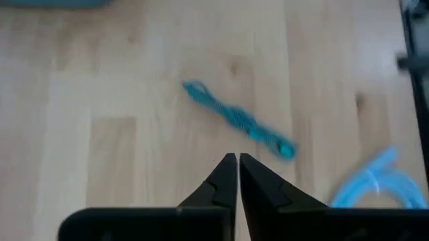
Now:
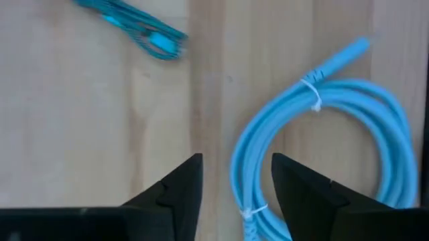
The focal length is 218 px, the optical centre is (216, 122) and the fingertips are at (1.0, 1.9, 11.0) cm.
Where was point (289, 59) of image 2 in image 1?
[352, 156]
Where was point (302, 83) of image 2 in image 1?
[367, 171]
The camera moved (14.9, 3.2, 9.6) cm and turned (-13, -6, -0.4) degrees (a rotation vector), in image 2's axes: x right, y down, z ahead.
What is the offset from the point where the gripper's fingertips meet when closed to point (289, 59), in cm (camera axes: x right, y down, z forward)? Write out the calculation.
Same point in image 1: (352, 156)
Lens distortion: small
Corrected for the turn = (352, 156) rotated by (13, 6, 0.4) degrees = (384, 108)
Parallax in x = 384 − 289 = 95 px
Pixels from centre = 384 − 216 = 168 px
Depth = (focal length × move right − pixels from centre × move ahead) ÷ parallax = (218 × 14.9 − 168 × 9.6) ÷ 95 = (3248.2 − 1612.8) ÷ 95 = 1635.4 ÷ 95 = 17.2 cm
Right of the camera = (x − centre x) × depth ÷ focal length = (289 − 216) × 17.2 ÷ 218 = 5.8 cm
Down from the camera = (y − centre y) × depth ÷ focal length = (59 − 122) × 17.2 ÷ 218 = -5.0 cm
Offset = (right, down, depth) − fingertips = (5.8, -5.0, 17.2) − (1.0, 1.9, 11.0) = (4.8, -6.9, 6.2) cm
Between the fingers? no
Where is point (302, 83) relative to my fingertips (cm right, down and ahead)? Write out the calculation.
Same point in image 1: (367, 171)
Lens distortion: small
Corrected for the turn = (367, 171) rotated by (13, 6, 0.4) degrees = (399, 124)
Parallax in x = 399 − 302 = 97 px
Pixels from centre = 399 − 216 = 183 px
Depth = (focal length × move right − pixels from centre × move ahead) ÷ parallax = (218 × 14.9 − 183 × 9.6) ÷ 97 = (3248.2 − 1756.8) ÷ 97 = 1491.4 ÷ 97 = 15.4 cm
Right of the camera = (x − centre x) × depth ÷ focal length = (302 − 216) × 15.4 ÷ 218 = 6.1 cm
Down from the camera = (y − centre y) × depth ÷ focal length = (83 − 122) × 15.4 ÷ 218 = -2.8 cm
Offset = (right, down, depth) − fingertips = (6.1, -2.8, 15.4) − (1.0, 1.9, 11.0) = (5.1, -4.7, 4.4) cm
Between the fingers? no
